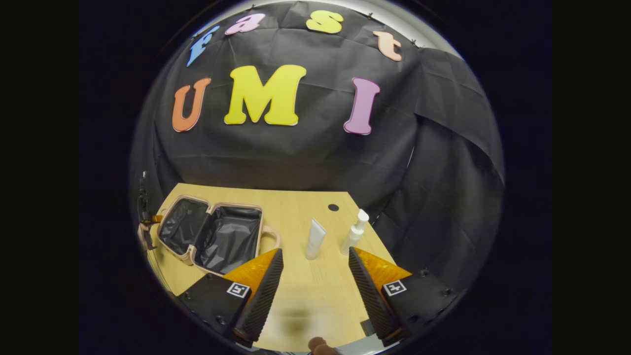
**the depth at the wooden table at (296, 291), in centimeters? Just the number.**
38.9

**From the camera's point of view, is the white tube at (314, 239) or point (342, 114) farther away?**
point (342, 114)

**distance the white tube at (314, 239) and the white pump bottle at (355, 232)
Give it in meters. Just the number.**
0.130

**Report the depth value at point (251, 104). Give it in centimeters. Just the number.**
57.9

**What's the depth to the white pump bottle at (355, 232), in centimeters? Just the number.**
48.0

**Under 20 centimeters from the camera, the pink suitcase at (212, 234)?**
no

